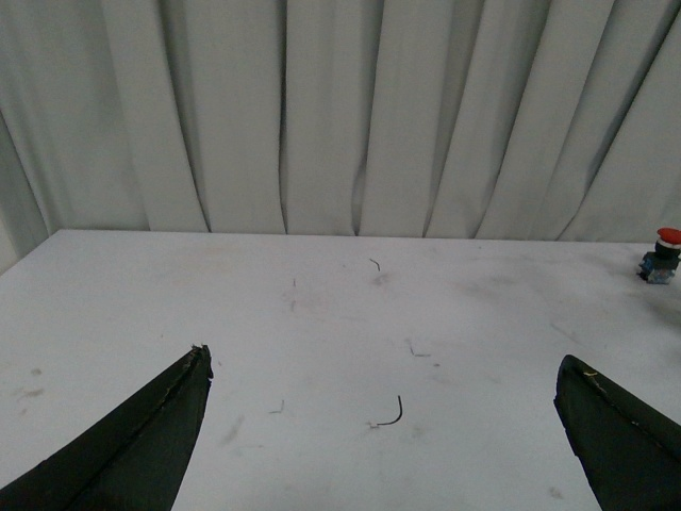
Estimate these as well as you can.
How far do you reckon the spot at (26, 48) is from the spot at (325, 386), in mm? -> Roughly 536mm.
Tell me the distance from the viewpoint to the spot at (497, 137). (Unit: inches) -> Somewhere near 23in.
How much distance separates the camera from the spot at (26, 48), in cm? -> About 51cm from the camera.
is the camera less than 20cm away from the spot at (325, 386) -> no
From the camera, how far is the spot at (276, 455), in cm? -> Roughly 35cm.
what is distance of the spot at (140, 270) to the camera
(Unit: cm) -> 59cm or so.
